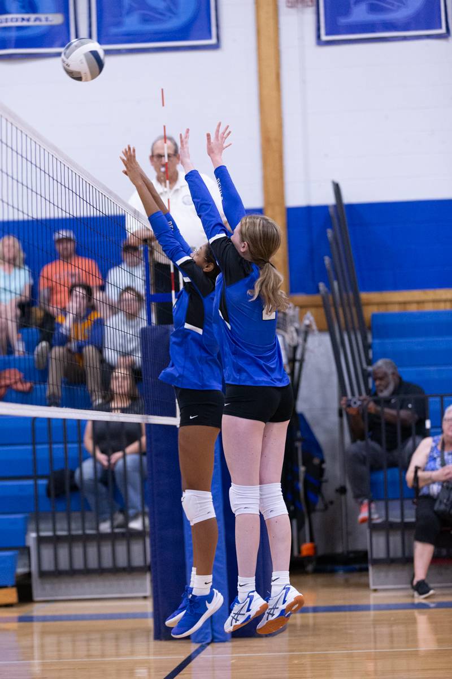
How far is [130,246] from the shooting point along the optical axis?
10812mm

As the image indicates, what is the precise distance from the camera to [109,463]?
15.3m

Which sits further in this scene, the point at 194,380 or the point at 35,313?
the point at 35,313

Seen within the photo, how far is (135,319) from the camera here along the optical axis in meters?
12.2

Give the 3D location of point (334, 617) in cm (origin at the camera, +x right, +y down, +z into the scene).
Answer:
(78, 199, 1288)

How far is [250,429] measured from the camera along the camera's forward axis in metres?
7.91

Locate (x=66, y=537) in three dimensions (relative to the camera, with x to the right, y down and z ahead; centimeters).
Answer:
(-137, 170, 1545)

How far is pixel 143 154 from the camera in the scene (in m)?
19.8

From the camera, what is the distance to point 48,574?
15.6m

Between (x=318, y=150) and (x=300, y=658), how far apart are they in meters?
9.89

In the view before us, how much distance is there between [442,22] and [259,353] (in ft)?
40.1

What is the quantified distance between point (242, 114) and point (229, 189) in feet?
38.2

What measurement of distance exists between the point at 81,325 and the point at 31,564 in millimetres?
5714

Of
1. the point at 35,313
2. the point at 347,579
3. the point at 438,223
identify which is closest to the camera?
the point at 35,313

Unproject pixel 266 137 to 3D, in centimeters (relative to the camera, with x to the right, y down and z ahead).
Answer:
(44, -218, 1944)

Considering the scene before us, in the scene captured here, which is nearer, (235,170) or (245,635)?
(245,635)

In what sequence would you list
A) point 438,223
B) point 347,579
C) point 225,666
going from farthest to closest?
1. point 438,223
2. point 347,579
3. point 225,666

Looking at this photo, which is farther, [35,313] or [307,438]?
[307,438]

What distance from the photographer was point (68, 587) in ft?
51.6

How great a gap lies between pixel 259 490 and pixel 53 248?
37.6 ft

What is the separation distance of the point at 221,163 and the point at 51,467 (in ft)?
25.6

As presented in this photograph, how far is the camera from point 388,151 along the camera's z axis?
64.4ft

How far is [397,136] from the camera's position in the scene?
773 inches
